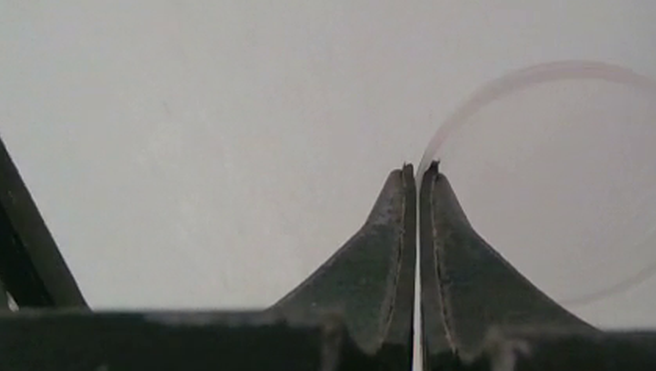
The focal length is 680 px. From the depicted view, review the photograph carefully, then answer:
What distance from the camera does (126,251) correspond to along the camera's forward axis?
1.217ft

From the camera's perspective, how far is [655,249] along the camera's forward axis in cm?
30.9

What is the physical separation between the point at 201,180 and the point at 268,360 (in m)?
0.33

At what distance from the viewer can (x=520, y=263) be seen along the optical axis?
32.5 centimetres

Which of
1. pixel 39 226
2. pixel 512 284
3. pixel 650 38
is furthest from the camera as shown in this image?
pixel 39 226

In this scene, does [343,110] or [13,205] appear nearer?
[343,110]

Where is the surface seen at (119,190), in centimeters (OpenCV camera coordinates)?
(-10.6, 0.1, 37.2)

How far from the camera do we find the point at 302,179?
0.35m

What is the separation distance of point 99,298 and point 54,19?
151 millimetres

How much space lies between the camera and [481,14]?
33.0 cm

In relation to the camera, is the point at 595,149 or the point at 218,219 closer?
the point at 595,149

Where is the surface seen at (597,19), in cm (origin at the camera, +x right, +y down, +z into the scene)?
(13.4, -8.2, 31.6)

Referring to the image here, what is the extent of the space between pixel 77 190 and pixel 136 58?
75mm

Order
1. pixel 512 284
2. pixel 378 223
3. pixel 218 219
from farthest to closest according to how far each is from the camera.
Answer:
pixel 218 219 → pixel 378 223 → pixel 512 284

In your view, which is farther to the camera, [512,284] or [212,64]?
[212,64]

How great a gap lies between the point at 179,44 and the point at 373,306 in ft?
1.02

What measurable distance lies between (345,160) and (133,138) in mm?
114

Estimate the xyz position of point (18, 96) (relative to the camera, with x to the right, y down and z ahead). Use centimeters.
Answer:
(-16.5, -4.9, 38.7)

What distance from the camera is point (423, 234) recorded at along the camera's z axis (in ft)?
0.35

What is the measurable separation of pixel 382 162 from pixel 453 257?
0.807 feet

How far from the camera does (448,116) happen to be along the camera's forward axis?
1.094ft

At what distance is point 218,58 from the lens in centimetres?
36.1

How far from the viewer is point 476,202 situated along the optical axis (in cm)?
33.0
